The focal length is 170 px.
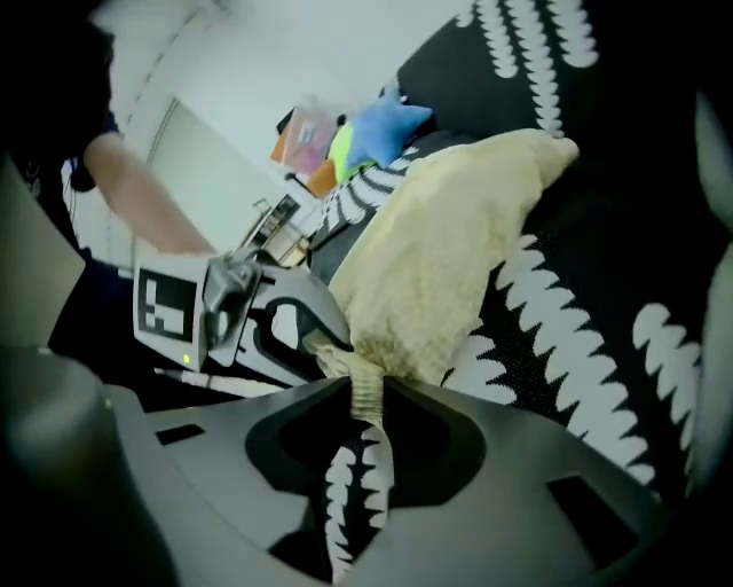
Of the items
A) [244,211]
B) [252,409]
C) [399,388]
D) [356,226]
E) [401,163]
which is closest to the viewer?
[252,409]

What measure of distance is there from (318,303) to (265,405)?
0.092 meters

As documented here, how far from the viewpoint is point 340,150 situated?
608 millimetres

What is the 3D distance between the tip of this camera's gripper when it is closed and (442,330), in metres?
0.068

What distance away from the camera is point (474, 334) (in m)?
0.117

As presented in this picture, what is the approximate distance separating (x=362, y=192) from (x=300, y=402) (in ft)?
1.812

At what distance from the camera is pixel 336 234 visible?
415 millimetres

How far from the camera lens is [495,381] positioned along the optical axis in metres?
0.083

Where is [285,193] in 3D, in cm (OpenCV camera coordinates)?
(-85.9, -105.2, 157.4)

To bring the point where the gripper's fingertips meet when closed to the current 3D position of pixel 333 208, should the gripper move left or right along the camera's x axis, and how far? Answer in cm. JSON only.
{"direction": "left", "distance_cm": 12.0}

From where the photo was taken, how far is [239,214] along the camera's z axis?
1674mm

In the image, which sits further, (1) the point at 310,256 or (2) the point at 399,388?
(1) the point at 310,256

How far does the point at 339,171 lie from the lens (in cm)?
68.7

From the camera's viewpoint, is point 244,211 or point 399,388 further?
point 244,211

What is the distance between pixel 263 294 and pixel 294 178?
1452 mm

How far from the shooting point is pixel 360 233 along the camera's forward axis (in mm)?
335

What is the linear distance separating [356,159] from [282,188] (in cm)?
141.9

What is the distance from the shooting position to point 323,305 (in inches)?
5.65

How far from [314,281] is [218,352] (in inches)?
4.52

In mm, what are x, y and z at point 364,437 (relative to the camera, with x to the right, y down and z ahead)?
(-2, 124, 124)

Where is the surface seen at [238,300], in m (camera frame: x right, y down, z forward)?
(-0.104, 0.006, 0.122)

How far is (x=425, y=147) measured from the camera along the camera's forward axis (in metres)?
0.383

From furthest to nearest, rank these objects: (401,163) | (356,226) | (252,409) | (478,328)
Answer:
1. (401,163)
2. (356,226)
3. (478,328)
4. (252,409)

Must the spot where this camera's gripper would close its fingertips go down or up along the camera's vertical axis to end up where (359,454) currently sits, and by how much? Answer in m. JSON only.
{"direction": "down", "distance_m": 0.077}

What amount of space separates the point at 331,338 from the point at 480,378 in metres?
0.119

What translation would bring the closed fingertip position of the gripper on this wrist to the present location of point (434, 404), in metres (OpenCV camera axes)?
(0.036, -0.005, -0.042)

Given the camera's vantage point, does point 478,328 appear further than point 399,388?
Yes
